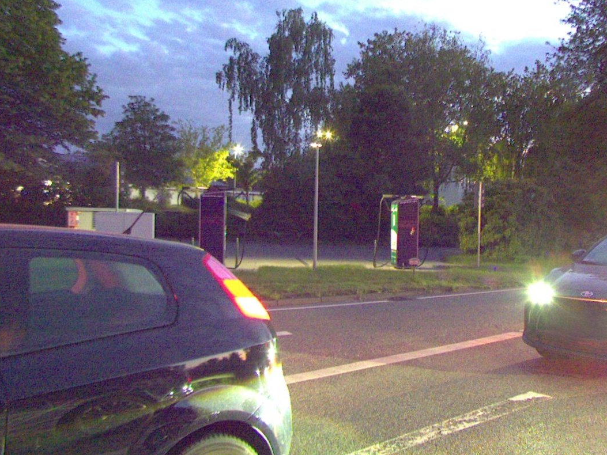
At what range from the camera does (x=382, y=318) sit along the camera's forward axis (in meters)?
9.50

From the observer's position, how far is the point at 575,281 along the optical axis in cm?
596

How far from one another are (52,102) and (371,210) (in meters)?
21.0

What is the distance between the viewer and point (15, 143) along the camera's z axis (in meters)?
24.0

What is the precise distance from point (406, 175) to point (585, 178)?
12010 mm

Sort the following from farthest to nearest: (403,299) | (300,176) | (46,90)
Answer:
1. (300,176)
2. (46,90)
3. (403,299)

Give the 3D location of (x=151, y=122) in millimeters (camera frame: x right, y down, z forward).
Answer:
(-12088, -8056, 46304)

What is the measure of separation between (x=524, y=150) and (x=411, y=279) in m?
44.5

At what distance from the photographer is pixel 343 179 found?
36.2 m

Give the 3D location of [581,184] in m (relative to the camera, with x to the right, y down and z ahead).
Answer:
(13.52, -2.04, 27.27)

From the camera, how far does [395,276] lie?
1598 cm

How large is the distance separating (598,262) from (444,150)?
119 ft

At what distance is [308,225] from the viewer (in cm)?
3523

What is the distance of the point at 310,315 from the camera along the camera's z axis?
9.78 metres

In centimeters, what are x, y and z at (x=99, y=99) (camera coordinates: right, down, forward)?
(-817, -493, 2336)

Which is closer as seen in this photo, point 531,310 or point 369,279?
point 531,310

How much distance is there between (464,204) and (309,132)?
46.8ft

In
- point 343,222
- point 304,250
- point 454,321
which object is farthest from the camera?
point 343,222

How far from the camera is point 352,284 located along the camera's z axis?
13.6 m

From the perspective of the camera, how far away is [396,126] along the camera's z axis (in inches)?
1446

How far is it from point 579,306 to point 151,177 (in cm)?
4312

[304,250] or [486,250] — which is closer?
[486,250]
